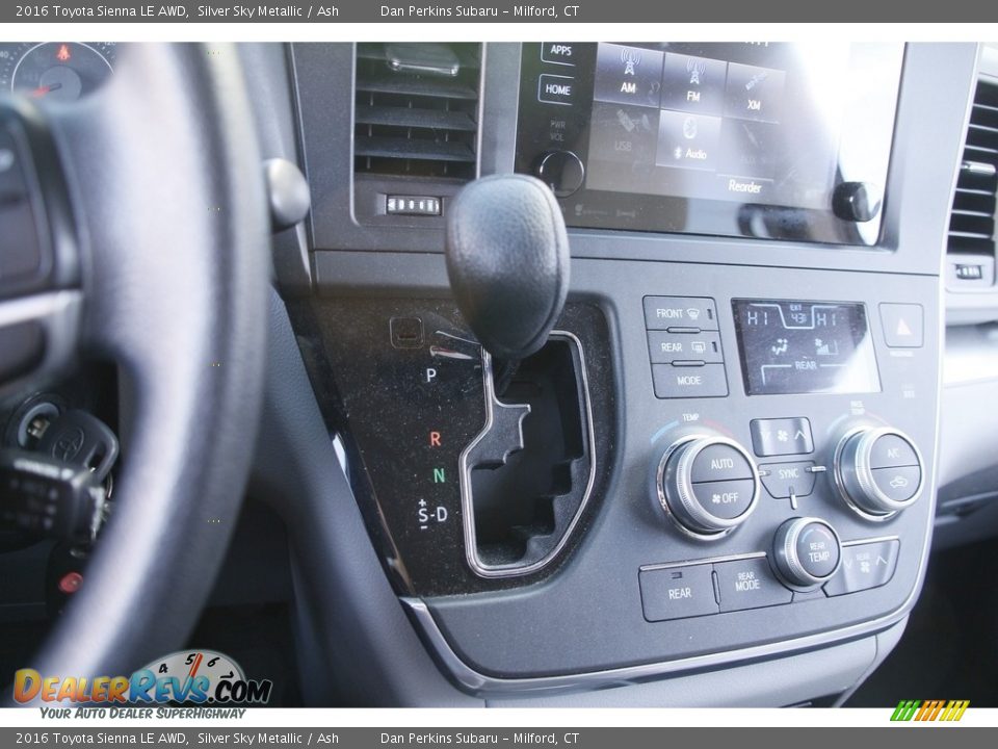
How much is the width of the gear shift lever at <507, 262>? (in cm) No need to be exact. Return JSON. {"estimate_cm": 6}
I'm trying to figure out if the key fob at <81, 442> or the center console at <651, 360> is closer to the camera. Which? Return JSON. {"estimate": "key fob"}
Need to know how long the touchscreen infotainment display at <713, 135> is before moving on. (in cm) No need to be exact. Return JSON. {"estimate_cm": 24}
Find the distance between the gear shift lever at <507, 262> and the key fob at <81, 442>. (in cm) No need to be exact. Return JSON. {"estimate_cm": 26}
